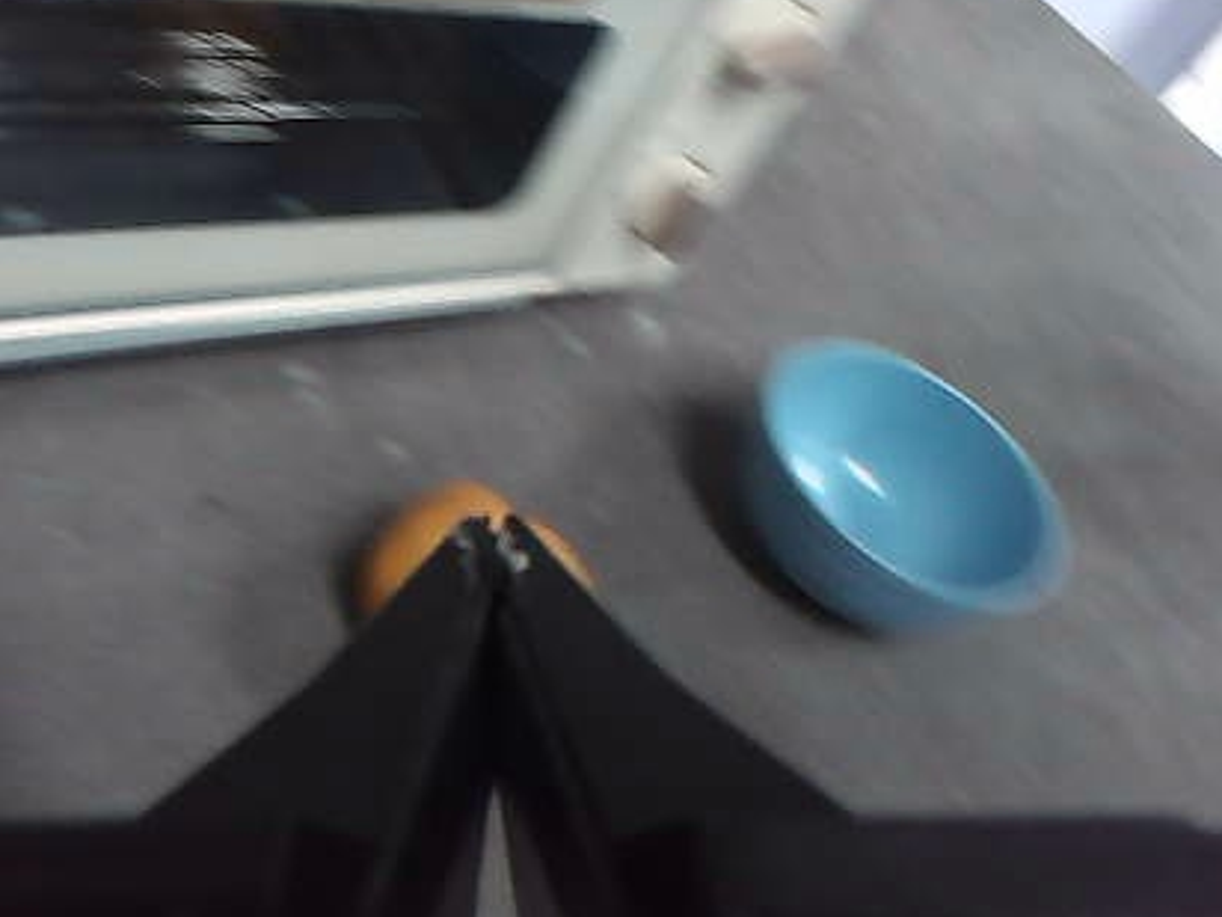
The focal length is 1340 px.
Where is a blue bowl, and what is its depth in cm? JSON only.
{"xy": [906, 511], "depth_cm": 54.4}
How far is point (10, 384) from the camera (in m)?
0.442
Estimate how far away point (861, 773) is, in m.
0.460
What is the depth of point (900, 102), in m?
0.856
